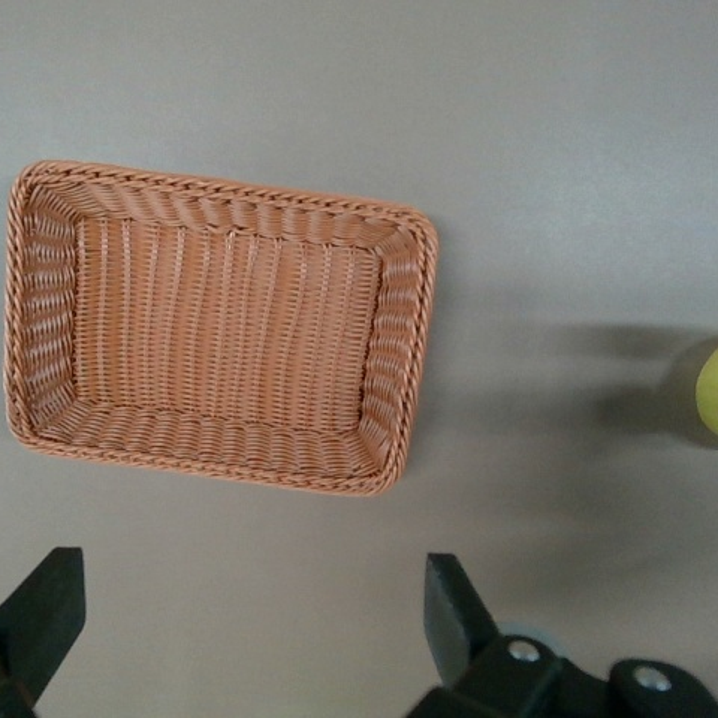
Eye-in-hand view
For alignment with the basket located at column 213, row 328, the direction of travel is left.
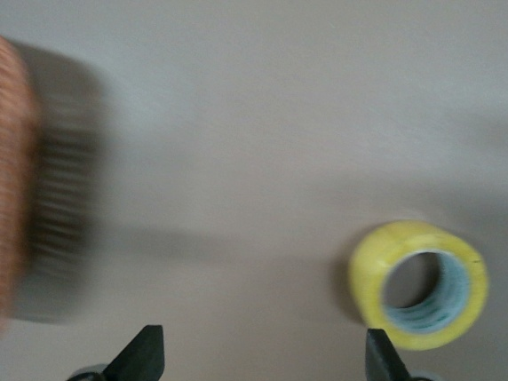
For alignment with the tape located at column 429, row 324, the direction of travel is right.
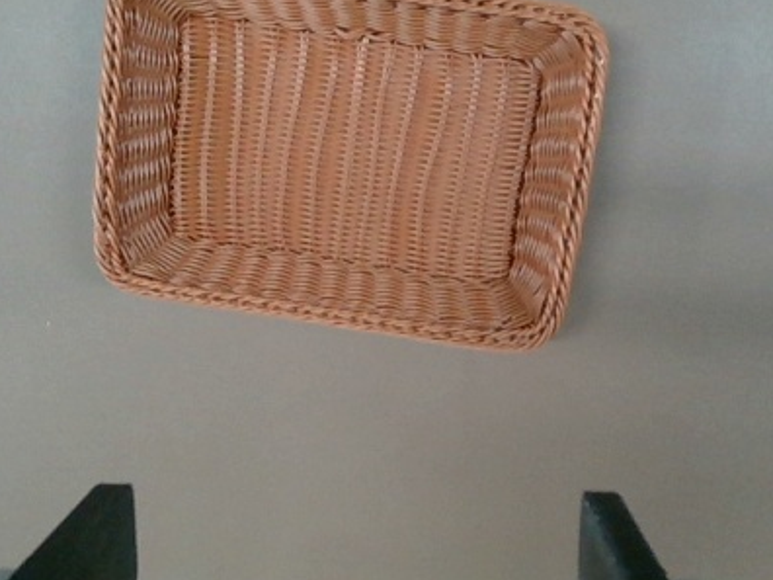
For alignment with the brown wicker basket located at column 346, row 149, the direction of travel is left.
